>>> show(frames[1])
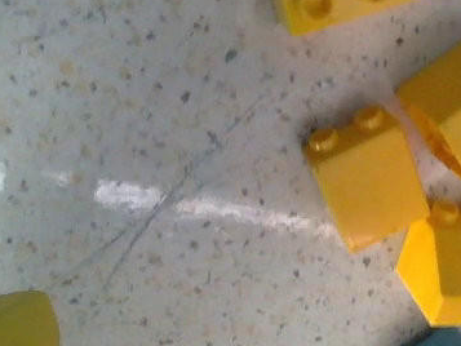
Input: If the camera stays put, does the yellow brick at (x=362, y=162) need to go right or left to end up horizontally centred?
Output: left
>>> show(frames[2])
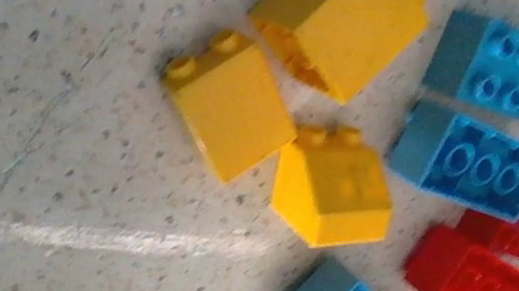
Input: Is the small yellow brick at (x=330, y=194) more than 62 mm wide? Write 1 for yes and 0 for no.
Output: 0
